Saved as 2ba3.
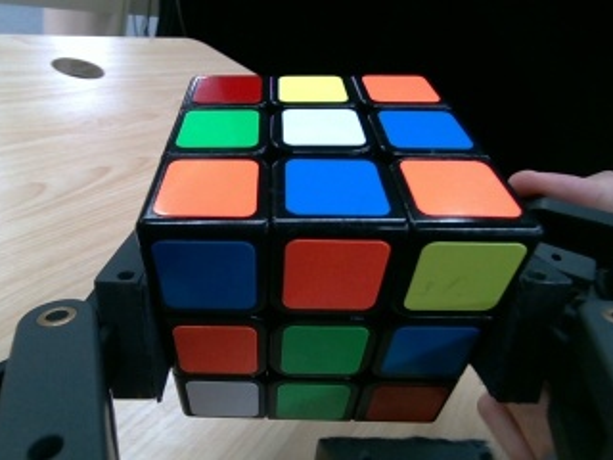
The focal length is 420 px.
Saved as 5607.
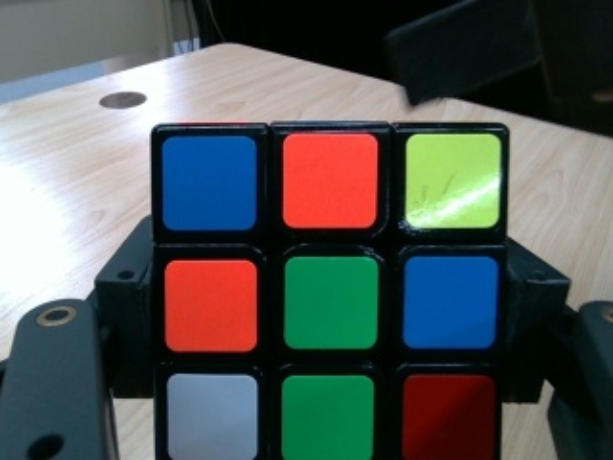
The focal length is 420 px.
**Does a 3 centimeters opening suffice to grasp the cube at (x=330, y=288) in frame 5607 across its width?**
yep

